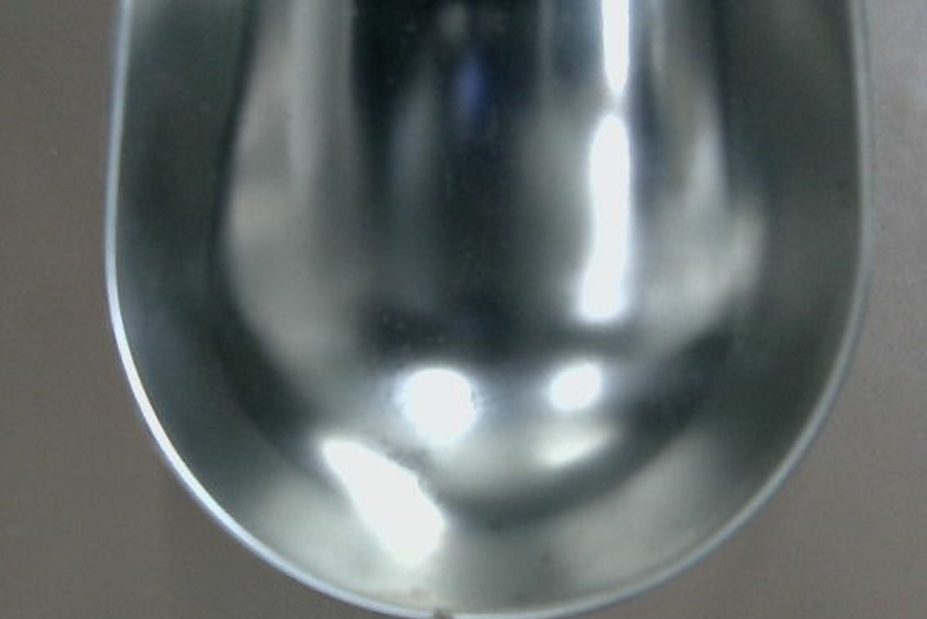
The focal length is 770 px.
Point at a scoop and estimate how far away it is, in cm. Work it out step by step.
Pixel: (487, 232)
Edges: (115, 333), (852, 333)
Size in pixels = 852 − 115 = 737 px
Actual size ≈ 12.3 cm
Depth = focal length × actual size ÷ size in pixels = 770 × 12.3 ÷ 737 = 12.9 cm
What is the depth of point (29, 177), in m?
0.188
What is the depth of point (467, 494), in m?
0.120
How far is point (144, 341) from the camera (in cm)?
12.9
